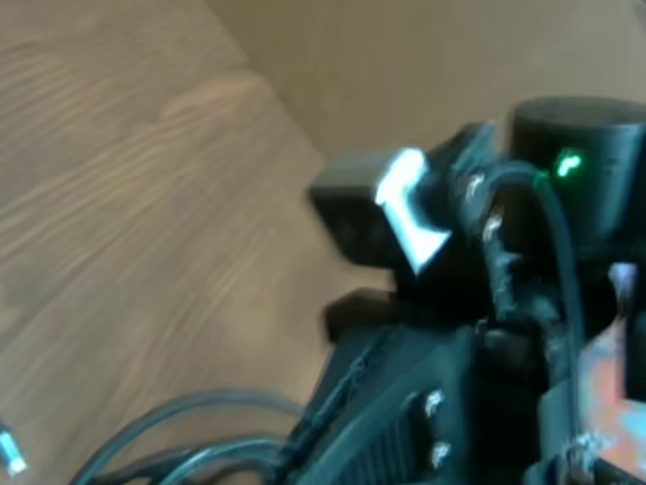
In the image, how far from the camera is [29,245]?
0.458m

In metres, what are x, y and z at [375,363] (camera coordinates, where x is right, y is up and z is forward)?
(0.019, -0.044, 0.213)

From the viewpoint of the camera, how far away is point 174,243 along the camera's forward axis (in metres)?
0.582

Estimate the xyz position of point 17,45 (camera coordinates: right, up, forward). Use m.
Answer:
(-0.288, 0.185, 0.537)

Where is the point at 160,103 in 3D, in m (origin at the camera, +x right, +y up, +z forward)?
(-0.185, 0.158, 0.660)

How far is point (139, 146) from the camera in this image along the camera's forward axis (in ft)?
1.974

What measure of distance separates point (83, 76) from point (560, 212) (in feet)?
1.654

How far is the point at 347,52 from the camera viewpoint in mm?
805

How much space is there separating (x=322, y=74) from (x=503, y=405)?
68.3 centimetres

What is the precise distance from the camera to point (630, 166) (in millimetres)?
240

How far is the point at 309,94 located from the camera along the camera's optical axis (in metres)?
0.850

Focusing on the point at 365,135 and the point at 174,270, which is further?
the point at 365,135

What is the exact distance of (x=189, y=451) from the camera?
487 millimetres

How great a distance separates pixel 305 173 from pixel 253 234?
18.0 cm

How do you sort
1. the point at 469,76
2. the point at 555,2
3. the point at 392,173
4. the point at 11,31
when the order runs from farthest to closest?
the point at 469,76 → the point at 555,2 → the point at 11,31 → the point at 392,173

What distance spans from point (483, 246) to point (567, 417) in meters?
0.068

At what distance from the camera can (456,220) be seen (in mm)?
211

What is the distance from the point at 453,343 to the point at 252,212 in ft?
1.672

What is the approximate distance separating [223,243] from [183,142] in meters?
0.126

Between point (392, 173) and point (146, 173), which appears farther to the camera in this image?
point (146, 173)

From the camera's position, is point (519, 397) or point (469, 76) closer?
point (519, 397)

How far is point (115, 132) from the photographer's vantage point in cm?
58.6

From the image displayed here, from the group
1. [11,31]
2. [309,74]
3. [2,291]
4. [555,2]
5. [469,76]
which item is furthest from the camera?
[309,74]
